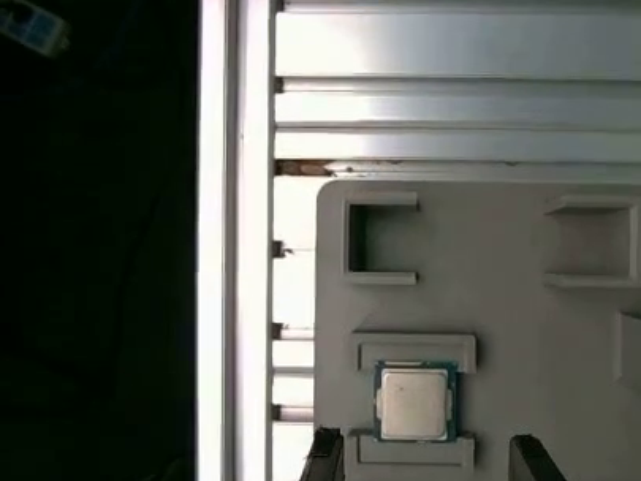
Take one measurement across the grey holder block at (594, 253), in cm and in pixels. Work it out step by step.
True span ≈ 3.8 cm
Edges: (594, 195), (594, 287)
Span in the image = 287 - 195 = 92 px
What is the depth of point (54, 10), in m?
1.145
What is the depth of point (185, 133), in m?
1.143
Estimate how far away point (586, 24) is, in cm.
30.2
